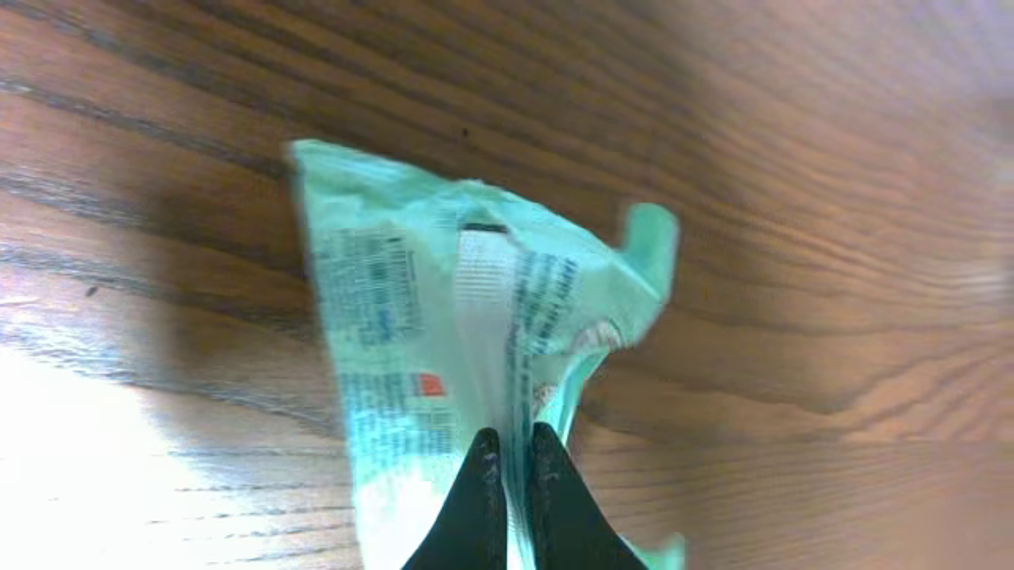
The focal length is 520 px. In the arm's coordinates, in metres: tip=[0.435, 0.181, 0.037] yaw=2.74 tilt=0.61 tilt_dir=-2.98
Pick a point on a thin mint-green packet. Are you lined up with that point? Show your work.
Thin mint-green packet: pixel (484, 303)
Where the gripper would land if lowered vertically: (429, 412)
Error right in the picture ≈ 0.015 m
Error up in the picture ≈ 0.025 m
Picture right, in the arm's axes = (cos(yaw), sin(yaw)) = (cos(2.74), sin(2.74)) = (-0.920, 0.391)
Picture up, in the arm's axes = (-sin(yaw), cos(yaw)) = (-0.391, -0.920)
Move = error right × picture right + error up × picture up = 0.015 × (-0.920, 0.391) + 0.025 × (-0.391, -0.920) = (-0.024, -0.017) m
Target = tip + move = (0.435, 0.181) + (-0.024, -0.017) = (0.411, 0.164) m
Length of the move = √((-0.024)² + (-0.017)²) = 0.029 m
Lined up (within 0.02 m)? 0.029 ≥ 0.02, so no
